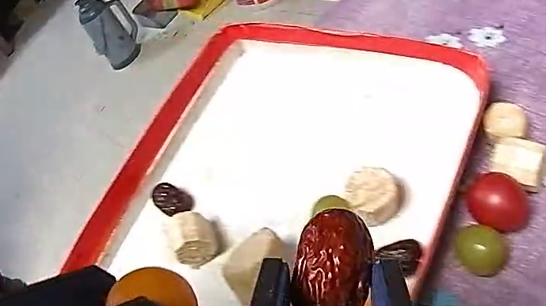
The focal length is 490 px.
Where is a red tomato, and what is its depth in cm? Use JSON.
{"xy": [496, 198], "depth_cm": 23.3}
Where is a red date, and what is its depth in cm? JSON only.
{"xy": [334, 252], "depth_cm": 12.0}
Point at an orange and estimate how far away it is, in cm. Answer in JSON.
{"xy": [166, 288], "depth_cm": 14.5}
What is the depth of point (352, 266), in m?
0.119
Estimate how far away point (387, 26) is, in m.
0.376
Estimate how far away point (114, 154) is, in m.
1.721
